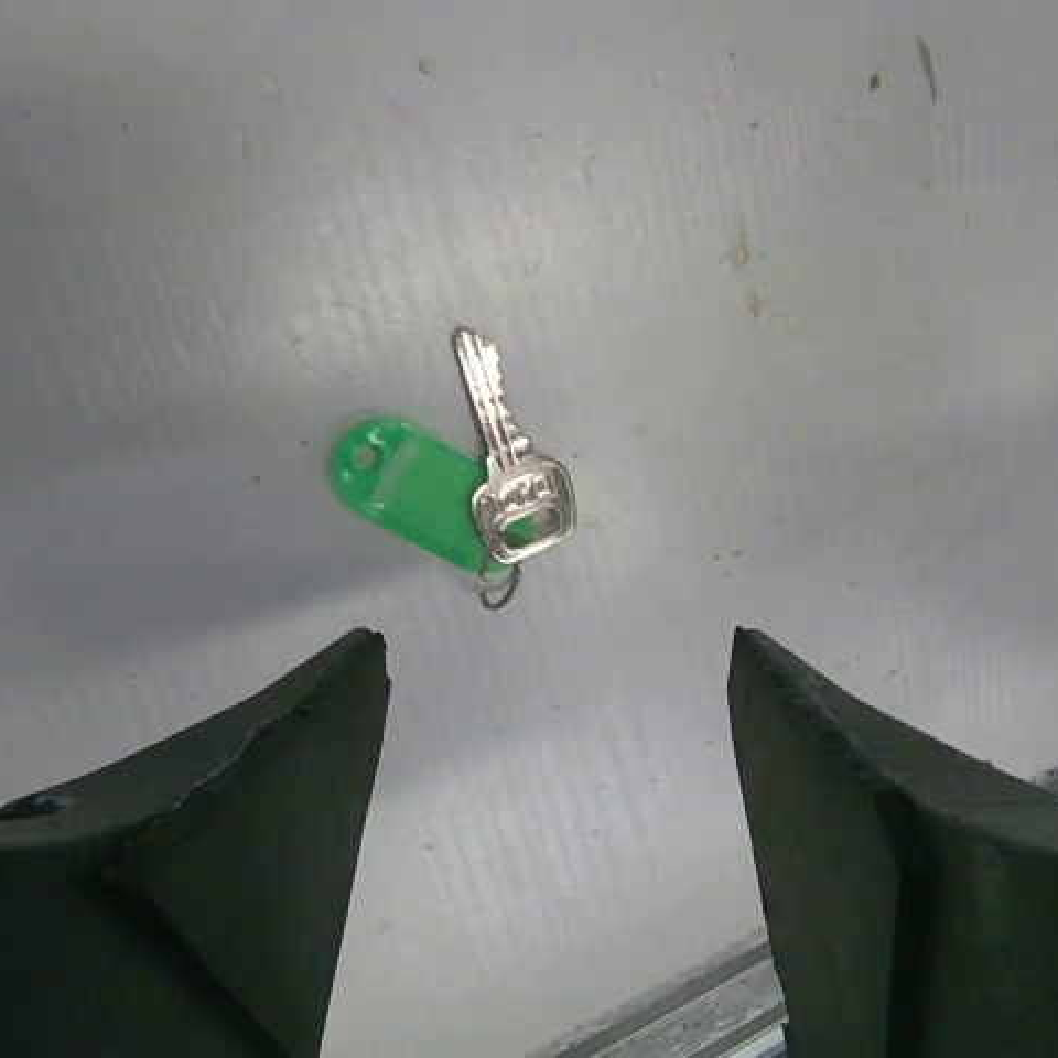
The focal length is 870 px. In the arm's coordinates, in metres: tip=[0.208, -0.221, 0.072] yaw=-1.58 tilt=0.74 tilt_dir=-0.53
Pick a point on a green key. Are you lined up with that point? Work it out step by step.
Green key: pixel (455, 486)
Spot straight below the gripper: (467, 563)
Gap right in the picture ~ -0.002 m
Gap up in the picture ~ 0.018 m
Picture right, in the arm's axes = (cos(yaw), sin(yaw)) = (cos(-1.58), sin(-1.58)) = (-0.009, -1.000)
Picture up, in the arm's axes = (-sin(yaw), cos(yaw)) = (1.000, -0.009)
Move = gap right * picture right + gap up * picture up = -0.002 * (-0.009, -1.000) + 0.018 * (1.000, -0.009) = (0.018, 0.002) m
New position = tip + move = (0.208, -0.221) + (0.018, 0.002) = (0.226, -0.219) m
Length of the move = sqrt(0.018**2 + 0.002**2) = 0.018 m
Lined up (within 0.02 m)? 0.018 < 0.02, so yes
